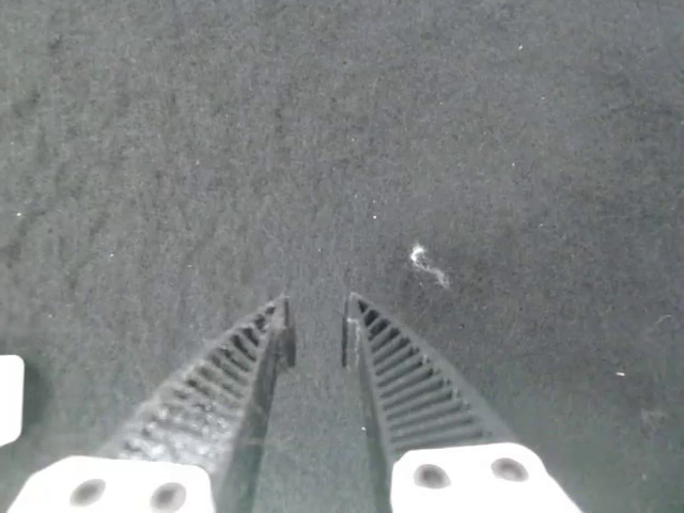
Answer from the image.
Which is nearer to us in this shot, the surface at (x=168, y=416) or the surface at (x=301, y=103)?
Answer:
The surface at (x=168, y=416)
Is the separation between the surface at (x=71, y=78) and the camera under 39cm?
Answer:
Yes
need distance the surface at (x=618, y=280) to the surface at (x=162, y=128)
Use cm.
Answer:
Approximately 16.9cm
